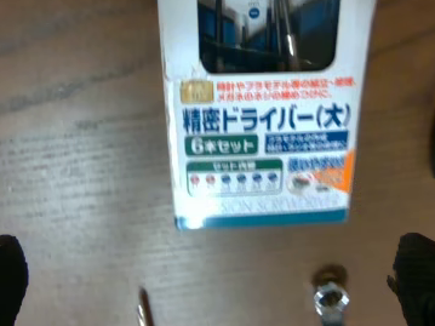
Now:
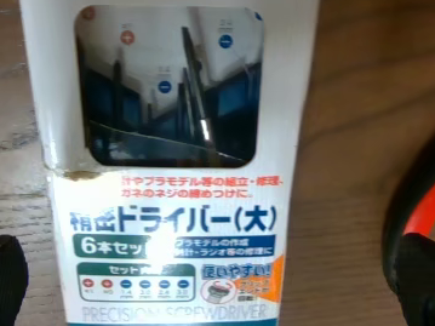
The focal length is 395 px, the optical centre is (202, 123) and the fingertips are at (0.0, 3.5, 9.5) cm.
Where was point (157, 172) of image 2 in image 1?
[256, 77]
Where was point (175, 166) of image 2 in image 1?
[270, 71]
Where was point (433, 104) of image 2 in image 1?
out of view
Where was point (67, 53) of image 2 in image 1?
out of view
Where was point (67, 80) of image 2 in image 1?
[188, 4]
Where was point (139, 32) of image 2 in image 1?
out of view
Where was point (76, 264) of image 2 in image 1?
[186, 163]
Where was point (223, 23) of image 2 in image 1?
out of view
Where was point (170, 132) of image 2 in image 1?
[261, 48]
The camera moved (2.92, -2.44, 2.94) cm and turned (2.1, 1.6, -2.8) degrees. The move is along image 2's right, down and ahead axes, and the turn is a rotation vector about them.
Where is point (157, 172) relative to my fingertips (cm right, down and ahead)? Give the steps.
In image 1: (256, 77)
Lens distortion: small
Without the rotation = (256, 77) rotated by (-2.1, -1.6, 2.8) degrees = (246, 94)
Disparity in x = 246 - 157 = 89 px
Pixels from centre = 246 - 202 = 44 px
Depth = (focal length * move right - pixels from centre * move ahead) / disparity = (395 * 2.92 - 44 * 2.94) / 89 = (1153.4 - 129.36) / 89 = 1024.04 / 89 = 11.5 cm
Right of the camera = (x - centre x) * depth / focal length = (157 - 202) * 11.5 / 395 = -1.3 cm
Down from the camera = (y - centre y) * depth / focal length = (172 - 123) * 11.5 / 395 = 1.4 cm
Offset = (right, down, depth) - fingertips = (-1.3, 1.4, 11.5) - (0.0, 3.5, 9.5) = (-1.3, -2.1, 2.0) cm
If I closed now, would that point be between the fingertips? no
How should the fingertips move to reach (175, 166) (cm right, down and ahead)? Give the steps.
In image 1: (270, 71)
Lens distortion: small
Without the rotation = (270, 71) rotated by (-2.1, -1.6, 2.8) degrees = (261, 89)
Disparity in x = 261 - 175 = 86 px
Pixels from centre = 261 - 202 = 59 px
Depth = (focal length * move right - pixels from centre * move ahead) / disparity = (395 * 2.92 - 59 * 2.94) / 86 = (1153.4 - 173.46) / 86 = 979.94 / 86 = 11.4 cm
Right of the camera = (x - centre x) * depth / focal length = (175 - 202) * 11.4 / 395 = -0.8 cm
Down from the camera = (y - centre y) * depth / focal length = (166 - 123) * 11.4 / 395 = 1.2 cm
Offset = (right, down, depth) - fingertips = (-0.8, 1.2, 11.4) - (0.0, 3.5, 9.5) = (-0.8, -2.3, 1.9) cm
If I closed now, would that point be between the fingertips? no
